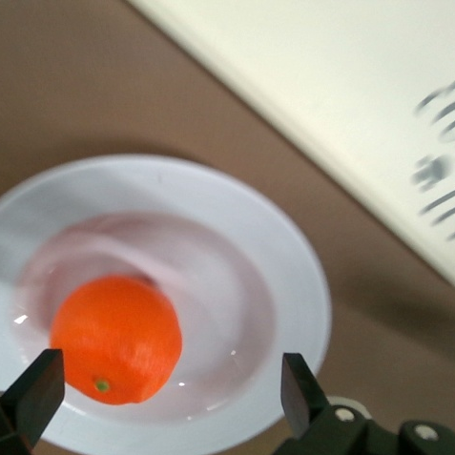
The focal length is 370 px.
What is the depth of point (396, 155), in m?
0.203
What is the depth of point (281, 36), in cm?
17.7
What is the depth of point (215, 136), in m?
0.199
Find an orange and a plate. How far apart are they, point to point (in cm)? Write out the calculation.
Orange: pixel (115, 338), depth ≈ 18.3 cm
Plate: pixel (289, 277), depth ≈ 21.0 cm
Gap in the image plane ≈ 9.7 cm
Depth gap = 21.0 − 18.3 = 2.7 cm
Distance = √(gap in the image plane² + depth gap²) = √(9.7² + 2.7²) = 10.1 cm
